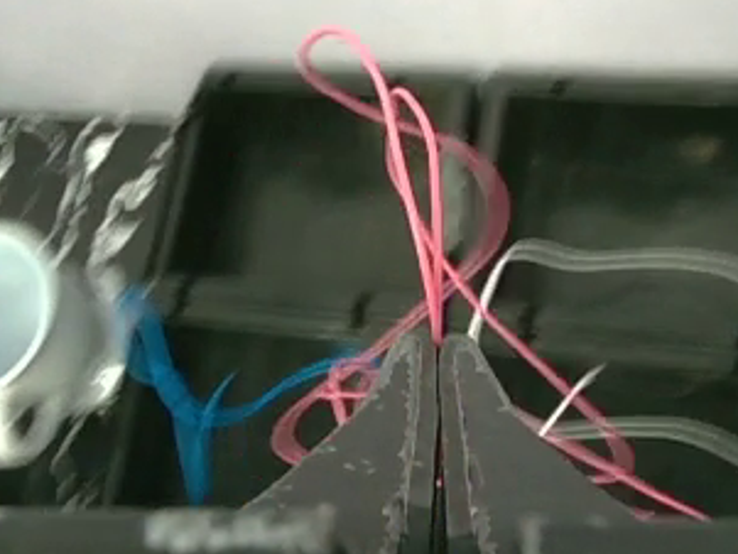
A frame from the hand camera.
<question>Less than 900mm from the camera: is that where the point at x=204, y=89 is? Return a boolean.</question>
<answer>true</answer>
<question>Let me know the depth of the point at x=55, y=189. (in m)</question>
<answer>approximately 0.603m</answer>
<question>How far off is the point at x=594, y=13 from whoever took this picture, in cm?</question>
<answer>approximately 38.6cm</answer>
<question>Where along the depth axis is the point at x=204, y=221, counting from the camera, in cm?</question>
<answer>approximately 53.5cm</answer>
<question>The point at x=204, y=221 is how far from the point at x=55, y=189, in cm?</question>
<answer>approximately 12.5cm</answer>
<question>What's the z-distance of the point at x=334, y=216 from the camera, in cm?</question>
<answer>approximately 53.3cm</answer>
